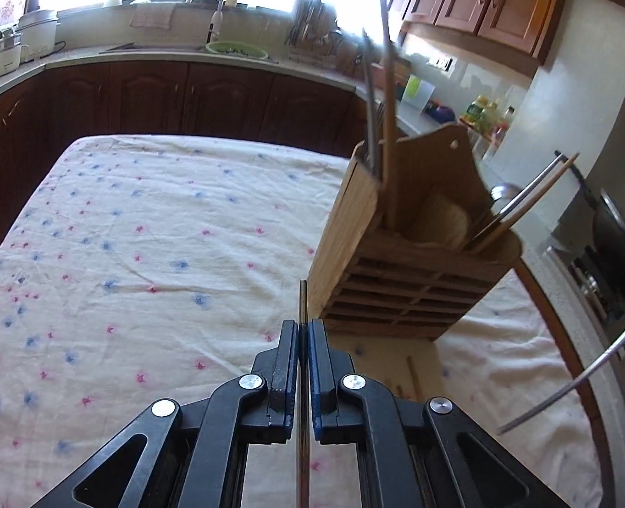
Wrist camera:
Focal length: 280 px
How far is the spot at (317,45) from me, looking through this camera?
(a) 4.408m (b) 2.288m (c) 8.493m (d) 1.188m
Answer: d
The spot at (264,138) is how far from the camera?
(a) 1.186m (b) 10.395m (c) 5.042m (d) 2.446m
Answer: a
Which is farther away in this picture, the spot at (189,90) or the spot at (295,102)?
(a) the spot at (295,102) (b) the spot at (189,90)
Answer: a
From the camera's point of view, which is nearer: the spot at (229,91) or the spot at (107,392)?
(a) the spot at (107,392) (b) the spot at (229,91)
Answer: a
Calculate the distance from the spot at (317,45) to the spot at (189,90).
(a) 0.445m (b) 0.166m (c) 0.272m (d) 0.728m
Answer: d
Report the depth value at the spot at (257,36).
(a) 2.308m (b) 1.205m (c) 4.423m
Answer: b
